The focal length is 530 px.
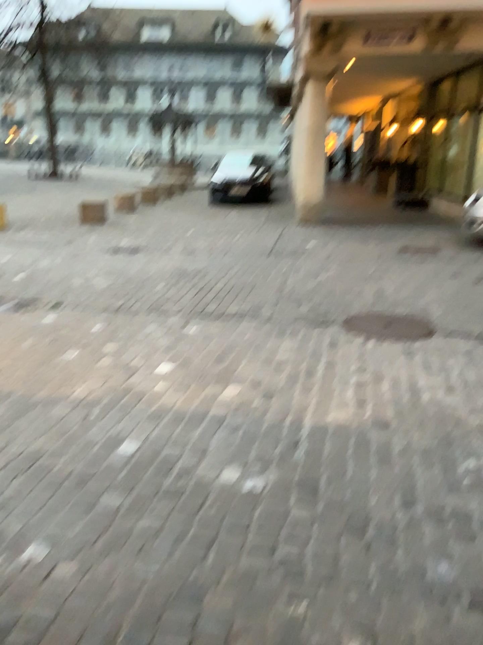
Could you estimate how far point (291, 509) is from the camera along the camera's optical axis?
2.06 meters

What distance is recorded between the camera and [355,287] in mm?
4887

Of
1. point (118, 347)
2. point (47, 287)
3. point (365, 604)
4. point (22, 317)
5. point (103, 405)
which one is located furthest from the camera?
point (47, 287)

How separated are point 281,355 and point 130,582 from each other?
2129mm

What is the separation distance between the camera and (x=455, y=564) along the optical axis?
5.88 feet

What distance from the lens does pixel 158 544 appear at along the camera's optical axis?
6.08 feet

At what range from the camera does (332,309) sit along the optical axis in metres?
4.45

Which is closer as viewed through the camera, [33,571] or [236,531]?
[33,571]

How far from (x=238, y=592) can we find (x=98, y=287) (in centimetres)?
356

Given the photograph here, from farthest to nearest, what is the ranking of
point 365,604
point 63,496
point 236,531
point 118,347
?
point 118,347, point 63,496, point 236,531, point 365,604

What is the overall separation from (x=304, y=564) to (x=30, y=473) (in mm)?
1223

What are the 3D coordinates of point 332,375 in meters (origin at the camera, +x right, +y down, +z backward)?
(0.57, 0.38, -3.34)

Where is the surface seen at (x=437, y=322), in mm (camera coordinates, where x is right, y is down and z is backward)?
(1567, 56, -4238)

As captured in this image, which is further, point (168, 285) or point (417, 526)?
point (168, 285)

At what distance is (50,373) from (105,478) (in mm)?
1272

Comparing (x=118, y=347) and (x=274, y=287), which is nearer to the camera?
(x=118, y=347)

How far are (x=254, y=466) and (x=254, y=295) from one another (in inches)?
98.5

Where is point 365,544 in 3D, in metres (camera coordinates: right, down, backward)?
(0.44, 0.81, -1.89)

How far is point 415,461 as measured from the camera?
2.39 metres

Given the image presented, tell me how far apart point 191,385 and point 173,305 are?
145cm

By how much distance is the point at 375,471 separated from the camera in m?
2.32

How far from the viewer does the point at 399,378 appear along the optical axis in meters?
3.32

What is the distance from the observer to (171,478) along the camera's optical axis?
2.24m
